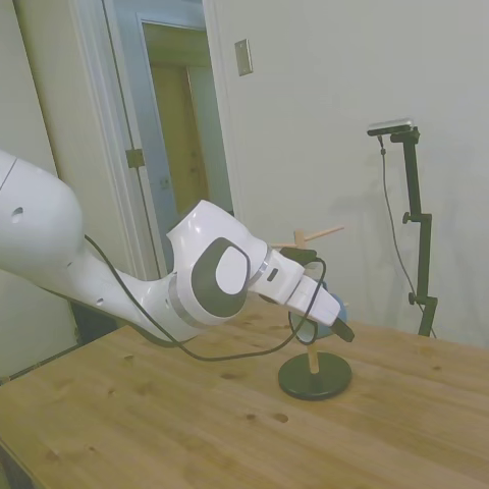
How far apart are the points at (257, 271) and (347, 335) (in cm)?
20.2
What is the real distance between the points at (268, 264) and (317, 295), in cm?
8.5
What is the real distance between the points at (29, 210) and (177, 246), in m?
0.20
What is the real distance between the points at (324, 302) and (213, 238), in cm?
18.1
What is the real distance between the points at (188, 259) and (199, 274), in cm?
3.3
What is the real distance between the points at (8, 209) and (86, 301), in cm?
17.6
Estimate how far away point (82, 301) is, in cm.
51.2
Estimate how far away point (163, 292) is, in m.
0.54
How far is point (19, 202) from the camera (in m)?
0.38
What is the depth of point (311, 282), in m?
0.57
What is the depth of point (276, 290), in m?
0.56
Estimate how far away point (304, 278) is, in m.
0.57
